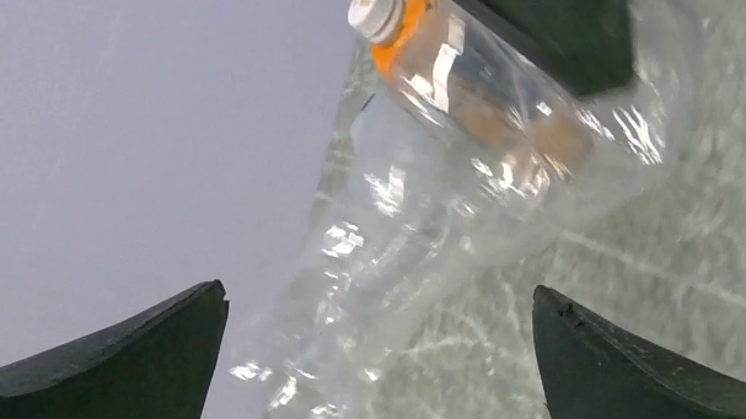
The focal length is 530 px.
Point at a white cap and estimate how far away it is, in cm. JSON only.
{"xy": [376, 5], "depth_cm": 30.7}
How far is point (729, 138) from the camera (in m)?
0.35
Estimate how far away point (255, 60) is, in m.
0.70
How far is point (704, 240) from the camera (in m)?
0.34
